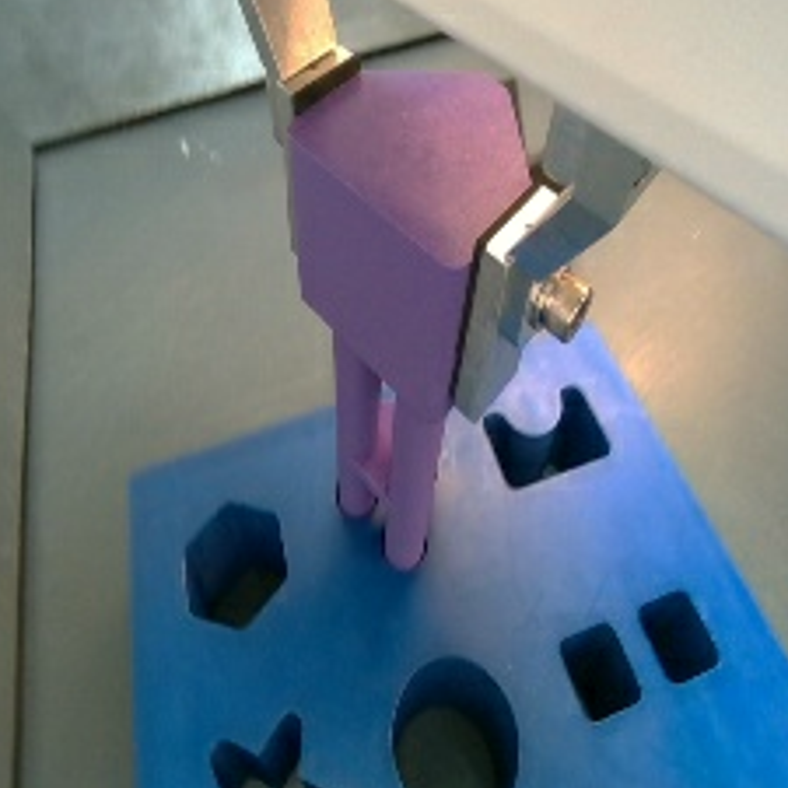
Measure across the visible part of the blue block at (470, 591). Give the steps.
Physical span ≈ 23.5 cm
Endpoints: (134, 591), (744, 591)
Span in pixels = 744 - 134 = 610 px
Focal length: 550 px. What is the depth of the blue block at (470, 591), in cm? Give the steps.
Distance = focal length × physical span / span in pixels = 550 × 23.5 / 610 = 21.2 cm
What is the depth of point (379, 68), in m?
0.47
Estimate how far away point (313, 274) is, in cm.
15.0
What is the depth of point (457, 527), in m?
0.22
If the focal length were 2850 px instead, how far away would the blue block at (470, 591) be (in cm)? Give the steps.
Distance = focal length × physical span / span in pixels = 2850 × 23.5 / 610 = 109.8 cm
